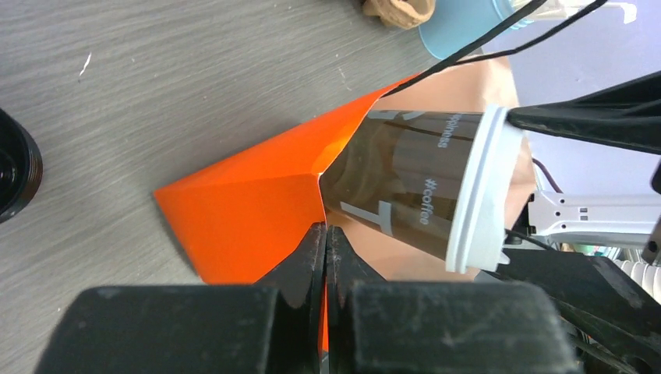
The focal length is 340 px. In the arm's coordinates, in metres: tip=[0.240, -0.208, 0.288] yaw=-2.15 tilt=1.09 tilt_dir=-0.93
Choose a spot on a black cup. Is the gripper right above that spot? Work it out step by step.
Black cup: at (21, 171)
Where the gripper would land: (280, 228)
Error right in the image ~ -0.129 m
Error up in the image ~ 0.035 m
Image right, in the arm's axes = (cos(yaw), sin(yaw)) = (cos(-2.15), sin(-2.15)) = (-0.547, -0.837)
Image up, in the arm's axes = (-sin(yaw), cos(yaw)) = (0.837, -0.547)
Move = error right * image right + error up * image up = -0.129 * (-0.547, -0.837) + 0.035 * (0.837, -0.547) = (0.100, 0.089) m
New position = tip + move = (0.240, -0.208) + (0.100, 0.089) = (0.340, -0.119) m
Length of the move = sqrt(0.100**2 + 0.089**2) = 0.134 m
Lined up (within 0.02 m)? 0.134 >= 0.02, so no
